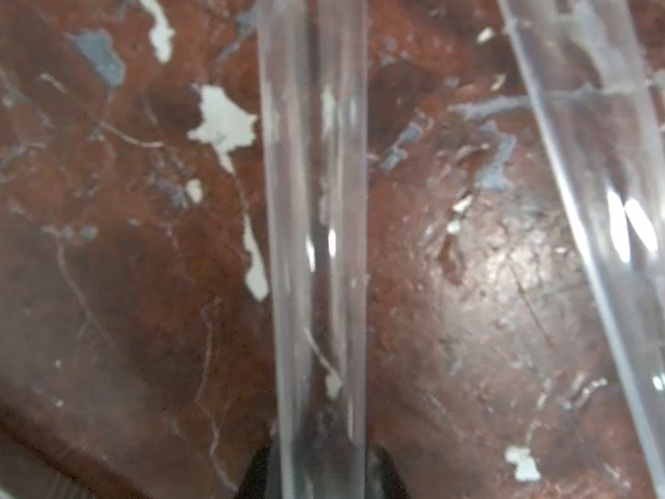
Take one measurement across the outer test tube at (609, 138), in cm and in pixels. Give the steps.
True span ≈ 1.8 cm
Endpoints: (549, 156), (657, 124)
Span in the image = √((657 − 549)² + (156 − 124)²) = 113 px
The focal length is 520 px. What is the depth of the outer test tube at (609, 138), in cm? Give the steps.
Distance = focal length × true span / span in the image = 520 × 1.8 / 113 = 8.3 cm
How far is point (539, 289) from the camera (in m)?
0.09
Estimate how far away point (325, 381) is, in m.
0.09
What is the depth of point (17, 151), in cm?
8.1
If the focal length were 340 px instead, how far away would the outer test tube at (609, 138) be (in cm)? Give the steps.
Distance = focal length × true span / span in the image = 340 × 1.8 / 113 = 5.4 cm
